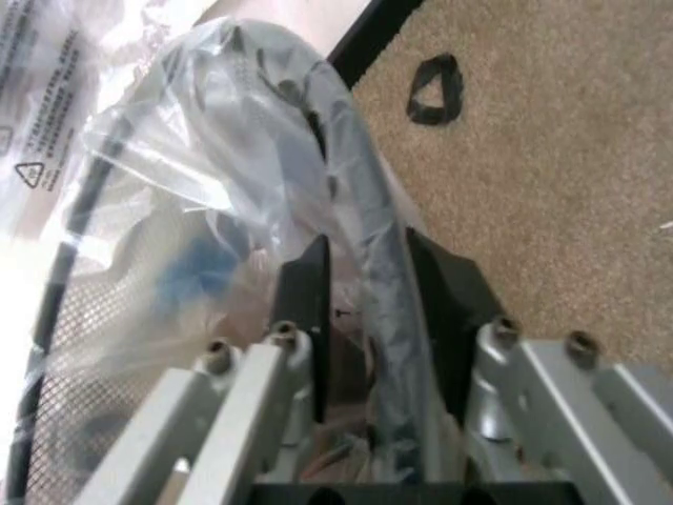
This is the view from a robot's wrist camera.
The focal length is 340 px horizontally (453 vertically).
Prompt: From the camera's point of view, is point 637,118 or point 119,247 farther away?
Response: point 637,118

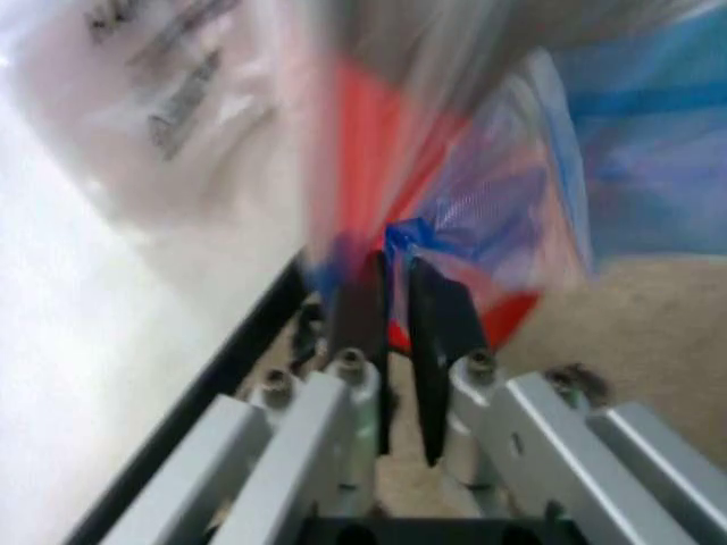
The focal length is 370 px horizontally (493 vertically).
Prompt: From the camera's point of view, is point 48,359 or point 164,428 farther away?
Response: point 164,428

